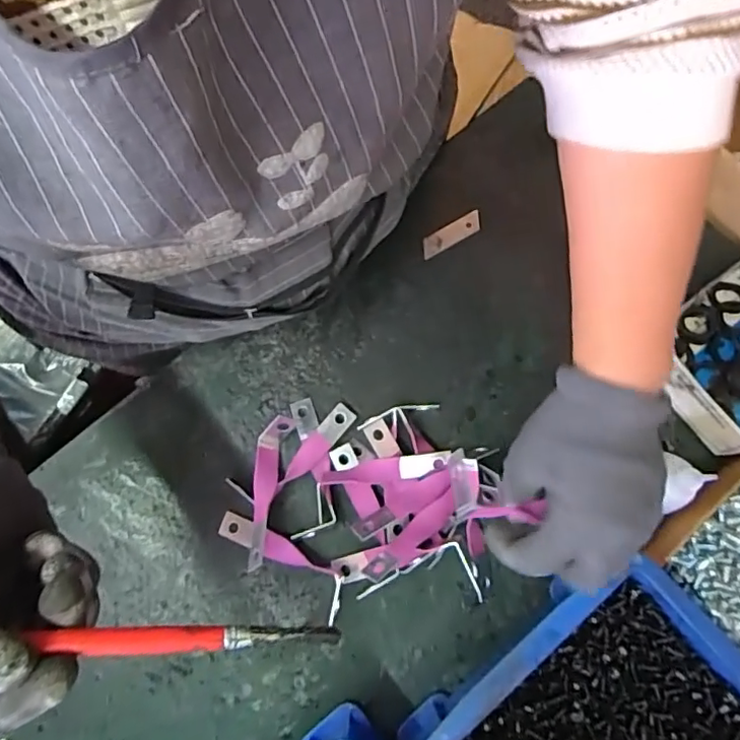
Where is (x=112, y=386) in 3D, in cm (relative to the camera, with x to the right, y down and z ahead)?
(-36.0, 2.2, 79.2)

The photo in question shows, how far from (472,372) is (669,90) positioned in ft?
0.87

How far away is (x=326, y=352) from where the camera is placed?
492 millimetres

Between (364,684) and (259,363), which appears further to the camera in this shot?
(259,363)

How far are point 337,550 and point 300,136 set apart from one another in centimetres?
32.2

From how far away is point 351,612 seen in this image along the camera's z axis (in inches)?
17.49

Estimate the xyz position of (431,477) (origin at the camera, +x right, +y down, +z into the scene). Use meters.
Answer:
(0.046, 0.080, 0.447)

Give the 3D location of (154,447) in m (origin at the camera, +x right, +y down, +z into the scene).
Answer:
(-0.179, 0.063, 0.475)

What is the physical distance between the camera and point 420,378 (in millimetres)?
486

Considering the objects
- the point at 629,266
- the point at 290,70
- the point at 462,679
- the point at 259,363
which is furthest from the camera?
the point at 259,363

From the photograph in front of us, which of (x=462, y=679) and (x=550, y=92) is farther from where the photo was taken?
(x=462, y=679)

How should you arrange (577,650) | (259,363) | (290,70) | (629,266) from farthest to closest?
(259,363), (577,650), (629,266), (290,70)

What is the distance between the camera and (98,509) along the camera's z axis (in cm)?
46.8

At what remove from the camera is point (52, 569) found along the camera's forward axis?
0.841ft

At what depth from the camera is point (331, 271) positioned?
0.40 meters

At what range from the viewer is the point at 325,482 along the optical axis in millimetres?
445

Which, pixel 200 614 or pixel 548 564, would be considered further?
pixel 200 614

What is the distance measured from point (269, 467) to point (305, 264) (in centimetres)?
17.1

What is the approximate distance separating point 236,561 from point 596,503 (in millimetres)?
271

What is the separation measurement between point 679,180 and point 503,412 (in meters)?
0.23

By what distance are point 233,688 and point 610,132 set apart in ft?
1.44

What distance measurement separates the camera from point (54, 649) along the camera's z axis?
238mm

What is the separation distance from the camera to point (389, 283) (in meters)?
0.51
